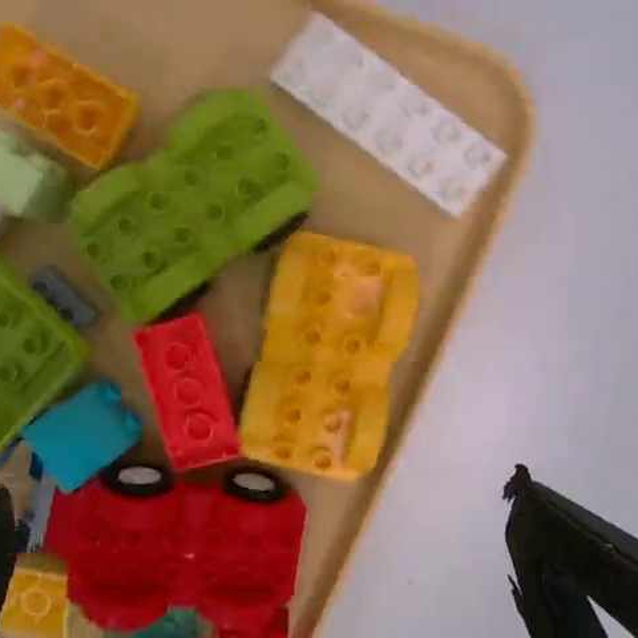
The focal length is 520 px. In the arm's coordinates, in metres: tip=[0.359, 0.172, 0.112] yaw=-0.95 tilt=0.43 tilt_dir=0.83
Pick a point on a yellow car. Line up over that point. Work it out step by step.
Yellow car: pixel (327, 354)
Where the gripper would land: (288, 399)
Gap right in the picture ≈ 0.016 m
Gap up in the picture ≈ 0.018 m
Picture right, in the arm's axes = (cos(yaw), sin(yaw)) = (cos(-0.95), sin(-0.95)) = (0.582, -0.813)
Picture up, in the arm's axes = (-sin(yaw), cos(yaw)) = (0.813, 0.582)
Move = gap right · picture right + gap up · picture up = 0.016 · (0.582, -0.813) + 0.018 · (0.813, 0.582) = (0.024, -0.003) m
Goal = tip + move = (0.359, 0.172) + (0.024, -0.003) = (0.383, 0.169) m
Length of the move = √(0.024² + (-0.003)²) = 0.024 m
Lined up to begin with (within 0.02 m)? 0.024 ≥ 0.02, so no
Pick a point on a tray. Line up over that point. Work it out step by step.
Tray: pixel (222, 41)
Where the gripper would land: (288, 399)
Gap right in the picture ≈ -0.028 m
Gap up in the picture ≈ 0.150 m
Picture right, in the arm's axes = (cos(yaw), sin(yaw)) = (cos(-0.95), sin(-0.95)) = (0.582, -0.813)
Picture up, in the arm's axes = (-sin(yaw), cos(yaw)) = (0.813, 0.582)
Move = gap right · picture right + gap up · picture up = -0.028 · (0.582, -0.813) + 0.150 · (0.813, 0.582) = (0.106, 0.110) m
Goal = tip + move = (0.359, 0.172) + (0.106, 0.110) = (0.465, 0.282) m
Length of the move = √(0.106² + 0.110²) = 0.153 m
Lined up to begin with (within 0.02 m)? 0.153 ≥ 0.02, so no
